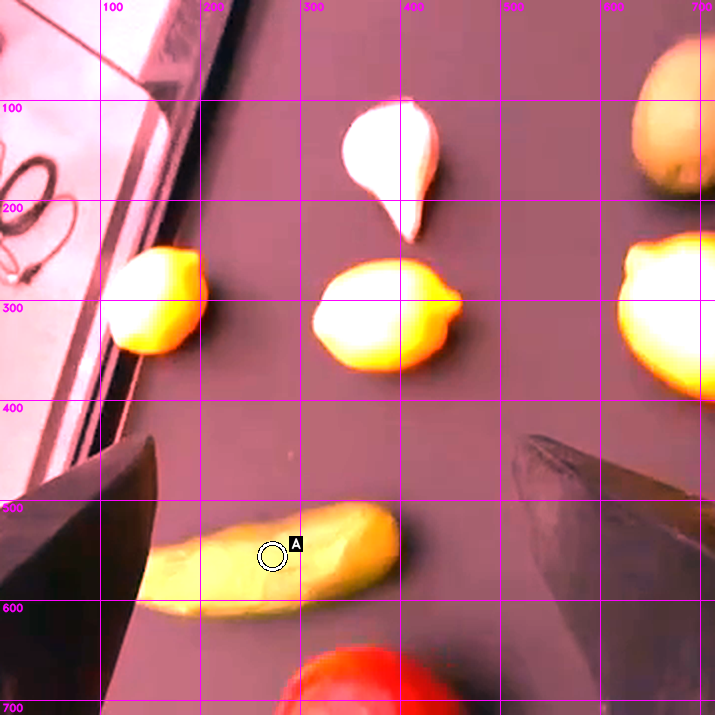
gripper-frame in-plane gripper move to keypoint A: 1 cm to the left, then 13 cm down
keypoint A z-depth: 30 cm
